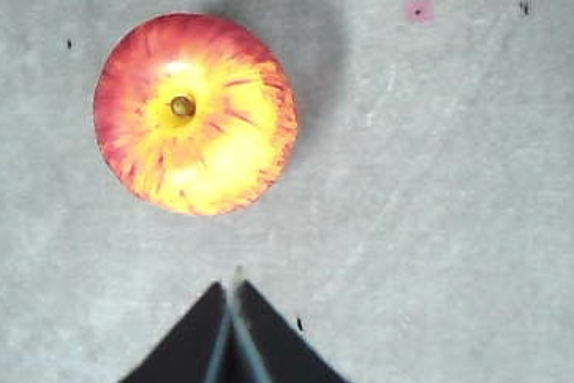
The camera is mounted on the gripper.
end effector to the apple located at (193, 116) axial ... 12.3 centimetres
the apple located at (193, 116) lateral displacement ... Left by 1.4 centimetres
